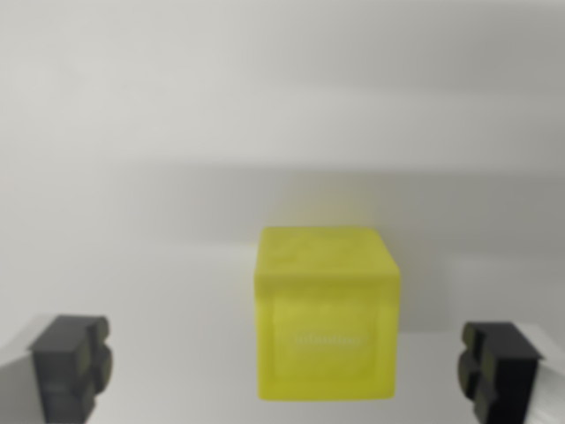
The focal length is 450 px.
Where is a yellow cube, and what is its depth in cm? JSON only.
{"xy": [328, 280], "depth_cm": 16.2}
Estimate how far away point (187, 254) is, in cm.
21.5
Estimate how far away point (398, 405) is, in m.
0.24
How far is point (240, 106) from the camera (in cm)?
19.6
